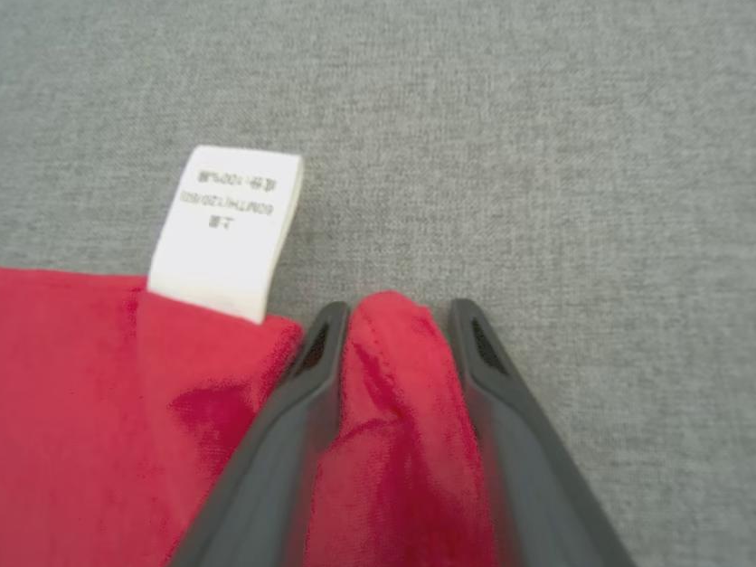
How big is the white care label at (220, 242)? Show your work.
Actual size ≈ 3.3 cm
Edges: (202, 305), (248, 149)
Apparent size = √((248 - 202)² + (305 - 149)²) = 163 px
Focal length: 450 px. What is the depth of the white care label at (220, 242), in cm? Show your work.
Depth = focal length × actual size / apparent size = 450 × 3.3 / 163 = 9.1 cm
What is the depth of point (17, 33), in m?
0.152
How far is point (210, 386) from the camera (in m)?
0.085
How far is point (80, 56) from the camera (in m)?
0.142
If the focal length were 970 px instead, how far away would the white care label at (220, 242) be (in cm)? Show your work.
Depth = focal length × actual size / apparent size = 970 × 3.3 / 163 = 19.6 cm
